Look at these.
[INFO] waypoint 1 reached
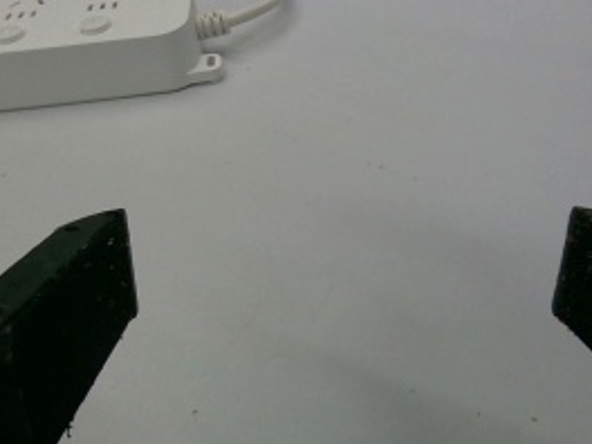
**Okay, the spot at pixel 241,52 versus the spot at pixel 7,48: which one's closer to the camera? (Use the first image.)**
The spot at pixel 7,48

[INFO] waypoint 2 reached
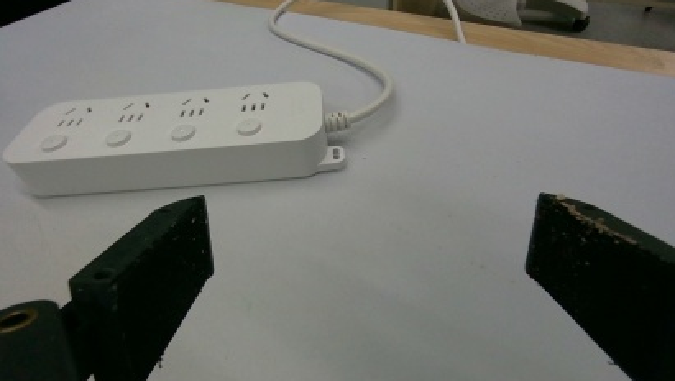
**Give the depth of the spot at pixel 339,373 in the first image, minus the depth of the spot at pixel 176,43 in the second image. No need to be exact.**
-253 mm

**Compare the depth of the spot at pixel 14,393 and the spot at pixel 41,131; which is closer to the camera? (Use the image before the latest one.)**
The spot at pixel 14,393

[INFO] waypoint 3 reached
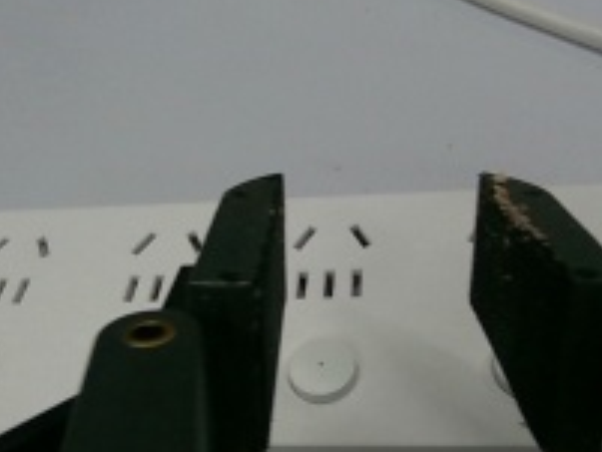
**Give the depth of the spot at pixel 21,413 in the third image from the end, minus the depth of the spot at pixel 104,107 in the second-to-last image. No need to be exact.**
-184 mm

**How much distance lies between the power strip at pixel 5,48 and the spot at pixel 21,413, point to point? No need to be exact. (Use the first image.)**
218 mm

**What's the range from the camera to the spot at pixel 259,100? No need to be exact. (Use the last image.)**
261 mm

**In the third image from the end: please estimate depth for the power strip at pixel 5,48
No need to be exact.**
226 mm

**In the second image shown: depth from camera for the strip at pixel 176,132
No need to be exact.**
220 mm

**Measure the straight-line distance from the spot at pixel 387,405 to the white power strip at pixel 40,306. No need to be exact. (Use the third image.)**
87 mm

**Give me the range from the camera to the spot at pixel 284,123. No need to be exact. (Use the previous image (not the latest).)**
222 mm

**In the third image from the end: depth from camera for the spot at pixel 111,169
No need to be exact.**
210 mm

